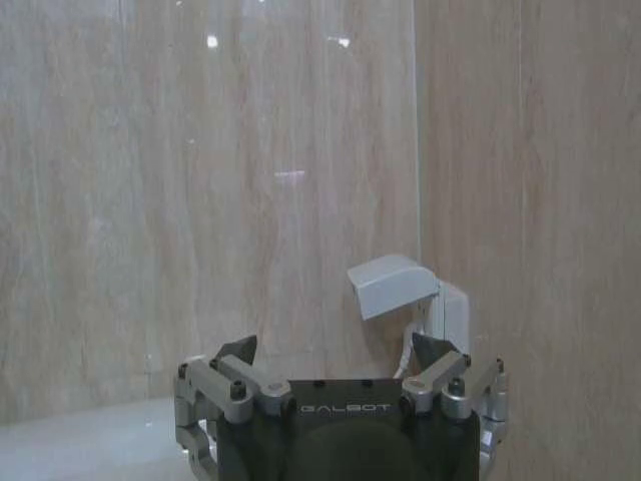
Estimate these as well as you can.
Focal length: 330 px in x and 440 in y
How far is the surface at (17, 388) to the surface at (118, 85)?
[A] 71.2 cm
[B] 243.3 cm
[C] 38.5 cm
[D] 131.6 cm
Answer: [C] 38.5 cm
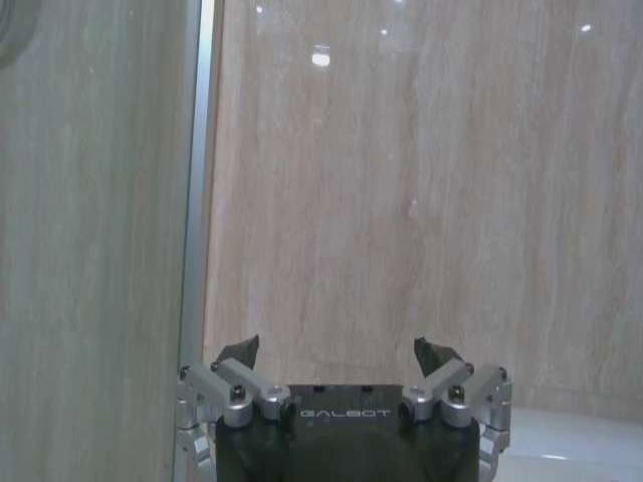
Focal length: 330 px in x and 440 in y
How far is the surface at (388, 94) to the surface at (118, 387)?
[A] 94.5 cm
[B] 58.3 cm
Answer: [B] 58.3 cm
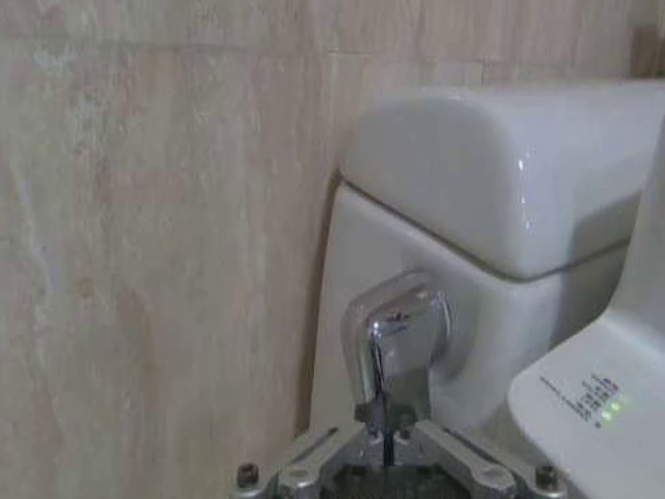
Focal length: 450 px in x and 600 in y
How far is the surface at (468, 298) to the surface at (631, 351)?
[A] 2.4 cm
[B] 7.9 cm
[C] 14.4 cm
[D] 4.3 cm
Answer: [B] 7.9 cm
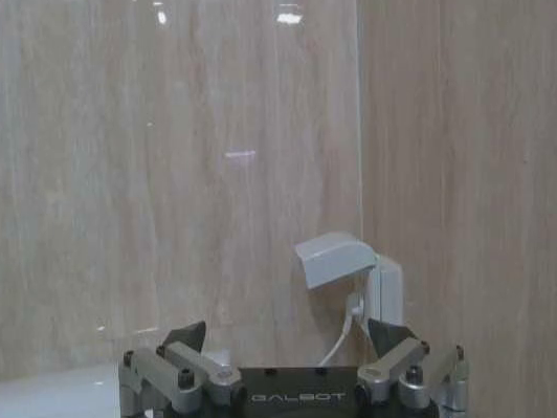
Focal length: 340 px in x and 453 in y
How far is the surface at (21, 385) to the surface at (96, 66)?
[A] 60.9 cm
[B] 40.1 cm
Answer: [B] 40.1 cm
